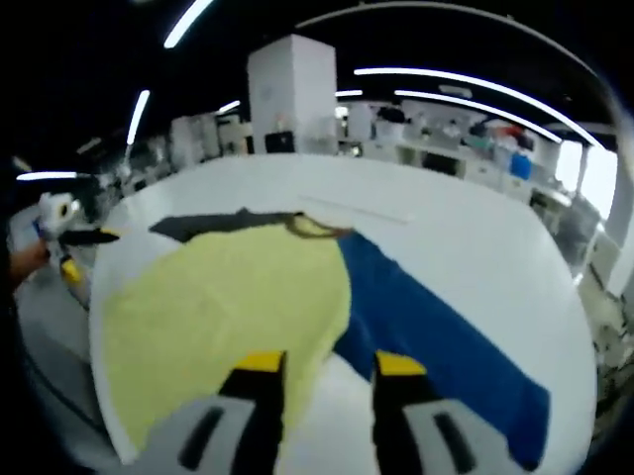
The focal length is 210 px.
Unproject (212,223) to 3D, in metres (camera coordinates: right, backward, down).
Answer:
(-0.258, -0.423, -0.079)

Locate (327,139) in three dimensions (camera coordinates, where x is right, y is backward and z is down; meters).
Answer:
(0.031, -2.389, -1.541)

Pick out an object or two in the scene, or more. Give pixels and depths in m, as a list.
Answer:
- blue sleeve [437,336]: 0.181 m

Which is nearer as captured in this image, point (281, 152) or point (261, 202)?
point (261, 202)

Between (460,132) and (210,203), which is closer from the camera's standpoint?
(210,203)

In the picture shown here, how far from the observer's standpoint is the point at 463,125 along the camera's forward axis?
395.7 cm

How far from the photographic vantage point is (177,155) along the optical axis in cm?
404.4

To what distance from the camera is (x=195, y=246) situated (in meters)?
0.335

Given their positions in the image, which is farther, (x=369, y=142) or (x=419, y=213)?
(x=369, y=142)

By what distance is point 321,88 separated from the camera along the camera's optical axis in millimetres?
2390

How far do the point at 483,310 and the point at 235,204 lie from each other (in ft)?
1.919

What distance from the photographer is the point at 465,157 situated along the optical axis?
5.592 feet

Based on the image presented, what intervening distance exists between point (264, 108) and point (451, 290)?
10.947 ft

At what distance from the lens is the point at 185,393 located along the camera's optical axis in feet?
0.433

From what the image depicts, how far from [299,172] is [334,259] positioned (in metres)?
0.584

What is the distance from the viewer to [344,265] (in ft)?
0.916

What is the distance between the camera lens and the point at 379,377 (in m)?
0.083

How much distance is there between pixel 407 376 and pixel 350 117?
2.629m
